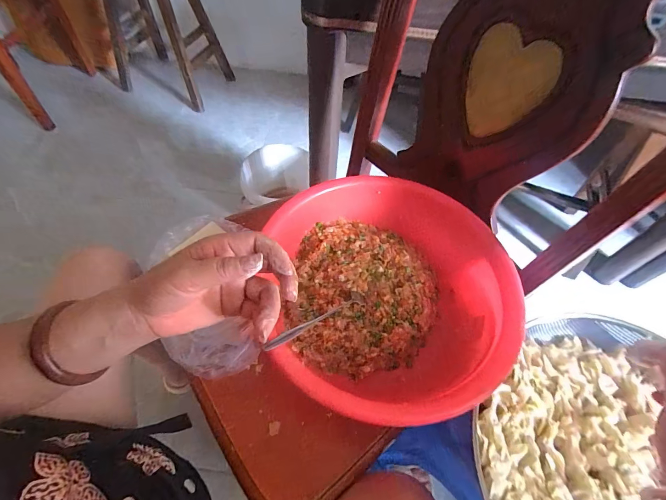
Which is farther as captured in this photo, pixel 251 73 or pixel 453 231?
pixel 251 73

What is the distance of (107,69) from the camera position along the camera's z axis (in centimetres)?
173.0

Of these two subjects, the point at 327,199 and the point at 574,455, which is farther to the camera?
the point at 327,199

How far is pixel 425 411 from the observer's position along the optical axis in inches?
12.29

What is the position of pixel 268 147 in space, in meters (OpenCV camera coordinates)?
(-0.200, -0.320, 1.037)

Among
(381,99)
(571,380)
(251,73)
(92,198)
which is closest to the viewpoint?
(571,380)

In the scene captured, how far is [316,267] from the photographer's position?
18.74 inches

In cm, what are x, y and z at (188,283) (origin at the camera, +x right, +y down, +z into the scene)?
(-10.7, 2.5, 24.7)

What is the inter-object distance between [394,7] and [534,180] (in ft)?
2.727

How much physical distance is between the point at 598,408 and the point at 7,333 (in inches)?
23.90

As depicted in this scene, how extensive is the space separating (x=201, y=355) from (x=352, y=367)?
192mm

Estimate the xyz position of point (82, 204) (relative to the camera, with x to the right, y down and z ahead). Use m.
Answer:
(-0.940, -0.170, 1.248)

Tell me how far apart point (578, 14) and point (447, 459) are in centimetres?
51.3

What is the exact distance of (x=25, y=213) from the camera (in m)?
1.179

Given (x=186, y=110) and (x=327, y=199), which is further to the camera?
(x=186, y=110)

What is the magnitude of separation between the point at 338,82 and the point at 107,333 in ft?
1.868

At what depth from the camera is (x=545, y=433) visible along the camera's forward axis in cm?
35.7

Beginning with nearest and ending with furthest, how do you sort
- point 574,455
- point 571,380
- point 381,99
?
point 574,455
point 571,380
point 381,99

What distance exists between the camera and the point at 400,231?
21.01 inches

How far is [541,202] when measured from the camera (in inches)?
43.36

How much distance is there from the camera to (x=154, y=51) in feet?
5.704

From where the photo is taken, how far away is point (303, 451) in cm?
38.8

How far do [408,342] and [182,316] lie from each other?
28.7 centimetres
